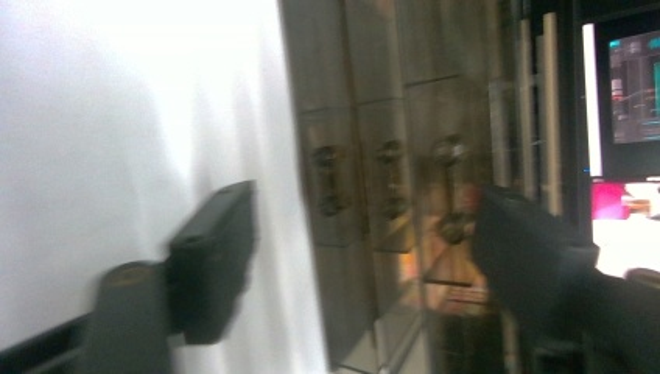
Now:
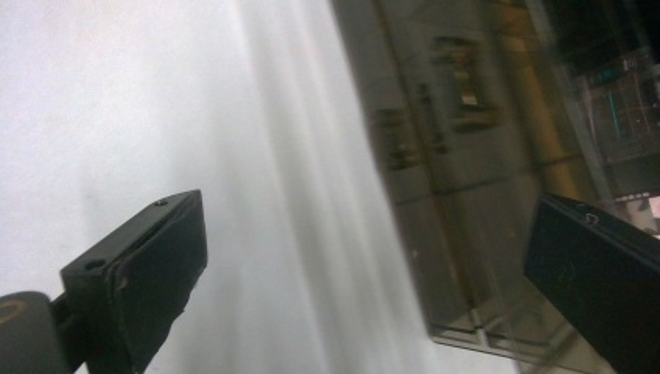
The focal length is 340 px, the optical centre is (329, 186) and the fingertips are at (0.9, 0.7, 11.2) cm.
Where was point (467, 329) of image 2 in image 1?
[371, 371]
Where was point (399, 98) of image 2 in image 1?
[345, 140]
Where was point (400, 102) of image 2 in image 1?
[346, 144]
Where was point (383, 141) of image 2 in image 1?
[320, 182]
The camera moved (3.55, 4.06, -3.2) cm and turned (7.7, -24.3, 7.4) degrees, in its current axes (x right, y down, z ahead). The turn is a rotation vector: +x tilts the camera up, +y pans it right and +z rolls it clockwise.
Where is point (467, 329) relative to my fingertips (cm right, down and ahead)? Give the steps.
Same point in image 1: (371, 371)
Lens distortion: small
With the camera's turn undone = (371, 371) rotated by (-7.7, 24.3, -7.4) degrees = (587, 460)
Disparity in y = 460 - 329 = 131 px
Pixels from centre = 460 - 186 = 274 px
Depth = (focal length × move down - pixels from centre × move ahead) / disparity = (340 × 4.06 - 274 × (-3.2)) / 131 = (1380.4 - (-876.8)) / 131 = 2257.2 / 131 = 17.2 cm
Right of the camera = (x - centre x) × depth / focal length = (467 - 329) × 17.2 / 340 = 7.0 cm
Down from the camera = (y - centre y) × depth / focal length = (329 - 186) × 17.2 / 340 = 7.2 cm
From the fingertips = (right, down, depth) - fingertips = (7.0, 7.2, 17.2) - (0.9, 0.7, 11.2) = (6.1, 6.5, 6.0) cm
Would closing now pinch that exact spot? no
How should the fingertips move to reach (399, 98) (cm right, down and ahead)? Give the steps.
Same point in image 1: (345, 140)
Lens distortion: small
With the camera's turn undone = (345, 140) rotated by (-7.7, 24.3, -7.4) degrees = (497, 172)
Disparity in x = 497 - 399 = 98 px
Pixels from centre = 497 - 329 = 168 px
Depth = (focal length × move right - pixels from centre × move ahead) / disparity = (340 × 3.55 - 168 × (-3.2)) / 98 = (1207 - (-537.6)) / 98 = 1744.6 / 98 = 17.8 cm
Right of the camera = (x - centre x) × depth / focal length = (399 - 329) × 17.8 / 340 = 3.7 cm
Down from the camera = (y - centre y) × depth / focal length = (98 - 186) × 17.8 / 340 = -4.6 cm
From the fingertips = (right, down, depth) - fingertips = (3.7, -4.6, 17.8) - (0.9, 0.7, 11.2) = (2.8, -5.3, 6.6) cm
Would closing now pinch that exact spot? no
